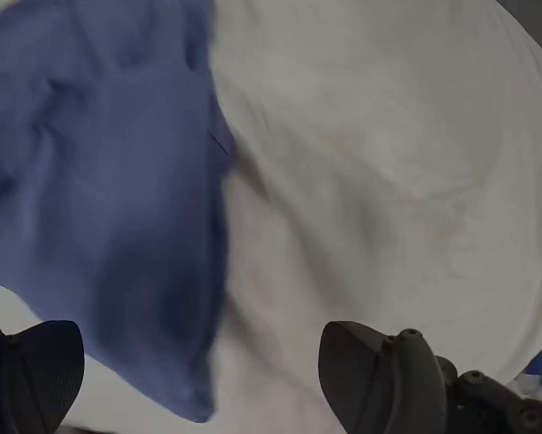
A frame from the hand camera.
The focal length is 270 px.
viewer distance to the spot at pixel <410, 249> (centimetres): 15.3
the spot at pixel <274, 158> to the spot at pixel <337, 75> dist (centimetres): 8.0
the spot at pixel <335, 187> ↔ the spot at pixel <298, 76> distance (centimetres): 7.9
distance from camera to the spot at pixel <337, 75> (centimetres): 16.8
